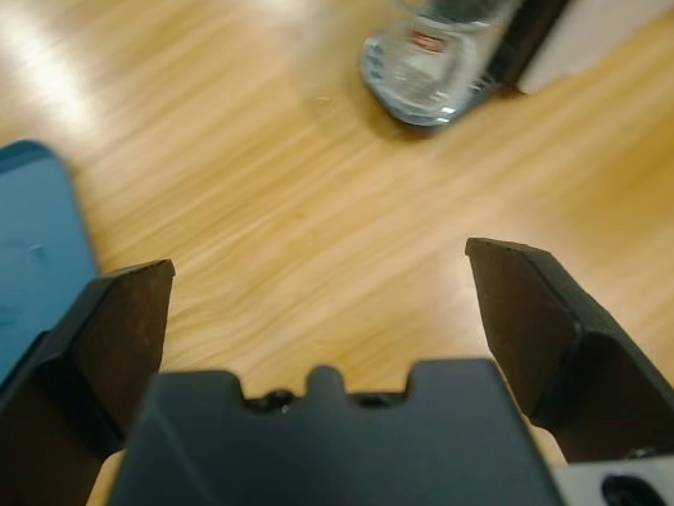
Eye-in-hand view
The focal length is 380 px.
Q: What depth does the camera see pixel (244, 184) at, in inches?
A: 11.8 inches.
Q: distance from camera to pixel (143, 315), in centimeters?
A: 9.7 centimeters.
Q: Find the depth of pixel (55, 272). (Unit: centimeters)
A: 28.7 centimeters.
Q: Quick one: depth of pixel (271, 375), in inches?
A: 10.6 inches.
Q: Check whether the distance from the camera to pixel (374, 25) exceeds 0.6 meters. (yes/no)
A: No.
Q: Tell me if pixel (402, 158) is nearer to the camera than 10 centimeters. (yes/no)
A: No.
